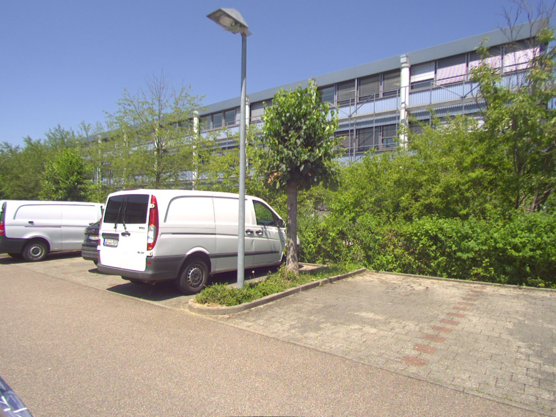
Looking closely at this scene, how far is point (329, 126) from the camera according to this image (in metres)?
6.31

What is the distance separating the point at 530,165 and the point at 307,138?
22.0ft

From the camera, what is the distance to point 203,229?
21.0 ft

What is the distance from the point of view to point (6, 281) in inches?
298

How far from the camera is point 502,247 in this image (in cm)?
715

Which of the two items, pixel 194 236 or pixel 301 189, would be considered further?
pixel 301 189

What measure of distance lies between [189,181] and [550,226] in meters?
26.8

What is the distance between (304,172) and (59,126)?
31.4 meters

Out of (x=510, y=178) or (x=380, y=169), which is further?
(x=380, y=169)

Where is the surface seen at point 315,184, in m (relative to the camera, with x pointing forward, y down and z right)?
(6.86, -0.45, 0.74)

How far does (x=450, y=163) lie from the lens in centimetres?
840

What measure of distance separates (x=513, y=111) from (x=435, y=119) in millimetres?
1936

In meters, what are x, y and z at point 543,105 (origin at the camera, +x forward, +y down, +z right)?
(7.57, -2.13, 5.66)

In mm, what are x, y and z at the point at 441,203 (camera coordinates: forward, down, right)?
(8322, -107, 3860)

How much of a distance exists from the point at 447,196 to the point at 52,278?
9444 millimetres

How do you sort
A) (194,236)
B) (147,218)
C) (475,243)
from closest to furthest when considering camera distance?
(147,218) → (194,236) → (475,243)

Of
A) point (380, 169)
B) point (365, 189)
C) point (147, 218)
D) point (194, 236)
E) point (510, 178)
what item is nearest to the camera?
point (147, 218)

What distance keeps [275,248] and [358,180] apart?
3732 millimetres

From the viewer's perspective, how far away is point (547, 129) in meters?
7.45

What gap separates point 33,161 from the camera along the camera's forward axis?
28006mm

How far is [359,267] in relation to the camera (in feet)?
28.4

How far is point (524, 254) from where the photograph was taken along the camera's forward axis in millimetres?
6823

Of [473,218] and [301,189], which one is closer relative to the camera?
[301,189]
